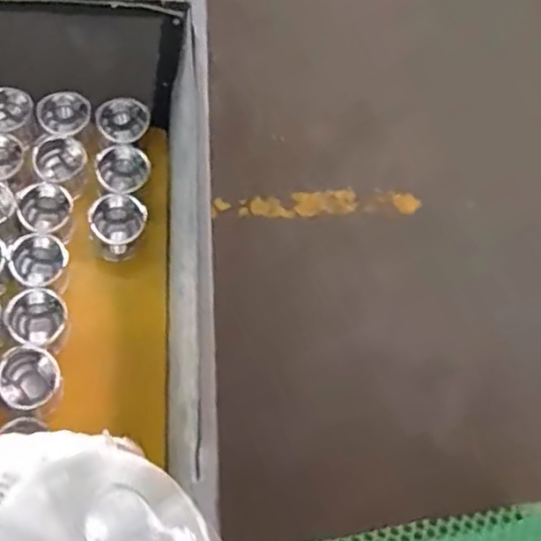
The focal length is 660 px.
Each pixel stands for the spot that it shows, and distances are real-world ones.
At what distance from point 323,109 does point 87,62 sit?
1126mm

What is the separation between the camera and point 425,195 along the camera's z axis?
2.199 metres

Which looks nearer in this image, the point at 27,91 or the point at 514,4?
the point at 27,91

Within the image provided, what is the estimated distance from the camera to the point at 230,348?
4.978ft

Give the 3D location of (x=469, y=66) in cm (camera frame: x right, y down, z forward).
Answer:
(58.0, -63.0, 216.7)

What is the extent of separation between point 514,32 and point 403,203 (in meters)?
0.829

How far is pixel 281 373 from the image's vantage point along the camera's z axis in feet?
4.898

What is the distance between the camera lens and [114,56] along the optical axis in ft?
3.344

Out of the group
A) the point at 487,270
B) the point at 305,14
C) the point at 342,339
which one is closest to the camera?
the point at 342,339

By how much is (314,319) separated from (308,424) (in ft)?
0.732

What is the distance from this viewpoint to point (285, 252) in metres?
1.556

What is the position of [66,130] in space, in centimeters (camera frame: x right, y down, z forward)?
(-35.5, -24.5, 109.6)

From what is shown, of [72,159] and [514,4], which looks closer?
[72,159]

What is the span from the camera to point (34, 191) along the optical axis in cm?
100.0

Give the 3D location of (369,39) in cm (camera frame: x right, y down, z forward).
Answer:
(27.9, -69.5, 204.5)

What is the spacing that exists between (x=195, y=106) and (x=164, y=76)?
201mm

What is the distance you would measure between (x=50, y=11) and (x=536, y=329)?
175.8 cm

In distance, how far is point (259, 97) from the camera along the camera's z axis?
2.039 meters

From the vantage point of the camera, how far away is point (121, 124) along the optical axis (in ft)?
3.619

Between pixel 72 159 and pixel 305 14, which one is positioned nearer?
pixel 72 159

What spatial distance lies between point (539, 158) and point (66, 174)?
1.622 meters

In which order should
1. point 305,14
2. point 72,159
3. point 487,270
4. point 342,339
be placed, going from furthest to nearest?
point 487,270 > point 305,14 > point 342,339 > point 72,159

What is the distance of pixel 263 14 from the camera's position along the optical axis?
2.009m
